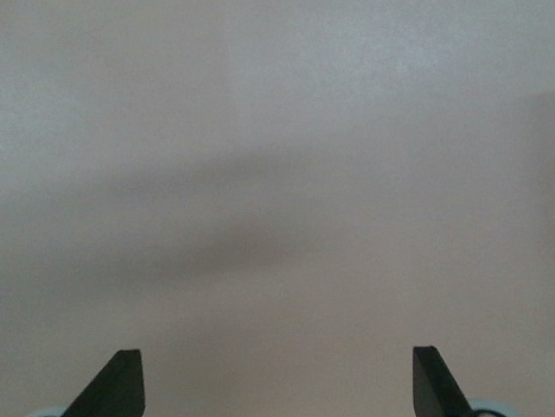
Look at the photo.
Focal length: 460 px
Give me the depth of pixel [497, 112]. Report lengths in cm. Answer in JSON.
=> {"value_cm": 52.1}
I want to know how far pixel [508, 229] is from the camera. Report lengths in cm. Answer in JSON.
=> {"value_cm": 55.2}
What's the range from the camera to pixel [359, 359]? Report lengths in cm. Answer in JSON.
=> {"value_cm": 60.4}
How far does pixel [90, 131] sit from pixel [508, 229]? Report lengths in cm. Answer in JSON.
=> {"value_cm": 52.2}
Where along the depth axis is pixel [442, 115], counting from the camera? Report lengths in cm. Answer in JSON.
=> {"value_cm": 52.6}
what is distance of pixel [248, 277] to the camera
Report lengths in cm. Answer in JSON.
=> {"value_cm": 58.8}
